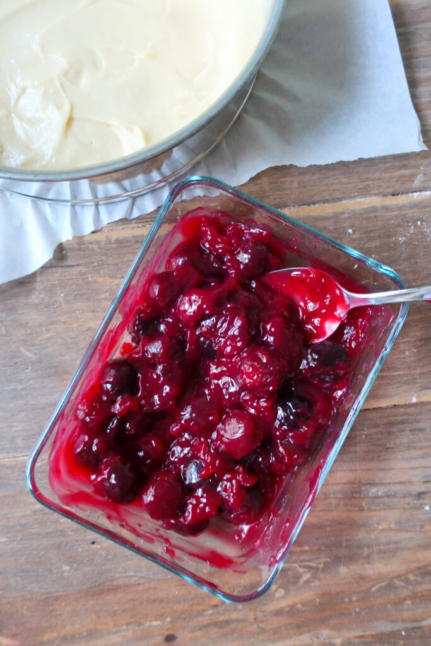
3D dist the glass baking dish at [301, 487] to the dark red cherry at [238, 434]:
61 mm.
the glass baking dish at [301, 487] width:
141 mm.
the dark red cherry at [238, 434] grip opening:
21 mm.
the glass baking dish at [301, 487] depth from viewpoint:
369 mm.
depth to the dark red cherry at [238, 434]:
331 mm.
